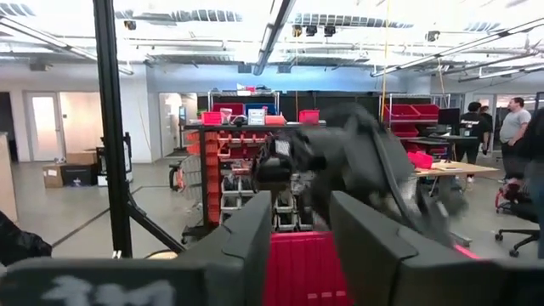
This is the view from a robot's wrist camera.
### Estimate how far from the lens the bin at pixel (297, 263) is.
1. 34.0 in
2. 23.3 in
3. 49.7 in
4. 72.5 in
2.

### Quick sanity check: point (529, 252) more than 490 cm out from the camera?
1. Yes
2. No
2.

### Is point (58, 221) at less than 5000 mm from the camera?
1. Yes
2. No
1.

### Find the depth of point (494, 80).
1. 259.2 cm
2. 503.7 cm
2.

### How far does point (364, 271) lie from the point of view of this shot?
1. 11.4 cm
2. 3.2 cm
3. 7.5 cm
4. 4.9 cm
3.

